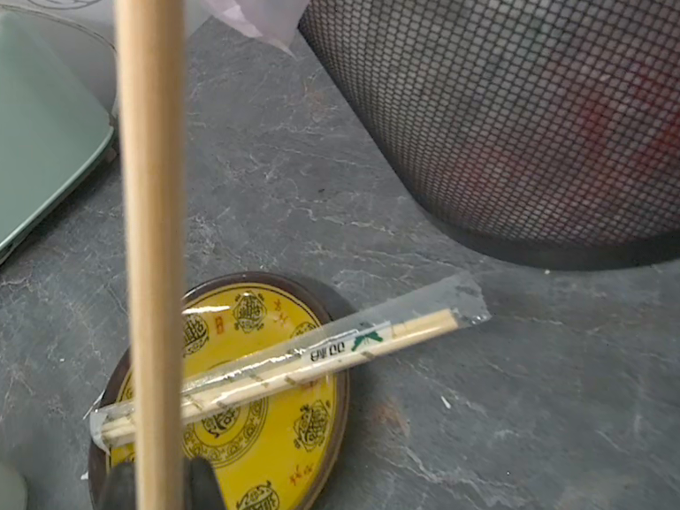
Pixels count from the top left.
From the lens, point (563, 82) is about 22.2 centimetres away.
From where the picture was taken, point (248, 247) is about 39.2 centimetres away.
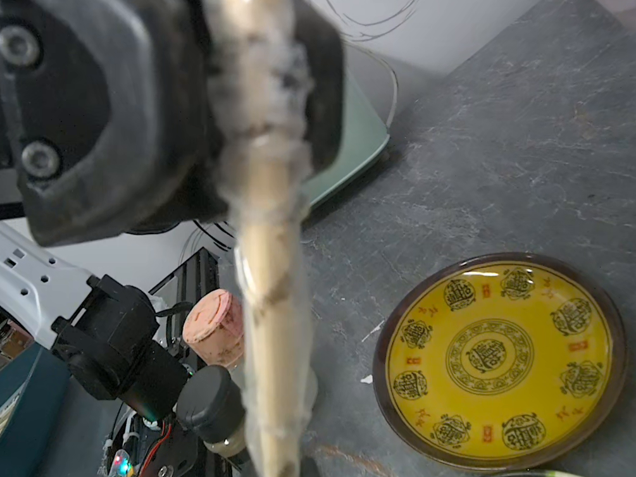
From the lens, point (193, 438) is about 38.2 centimetres away.
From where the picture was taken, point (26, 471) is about 49.5 centimetres away.
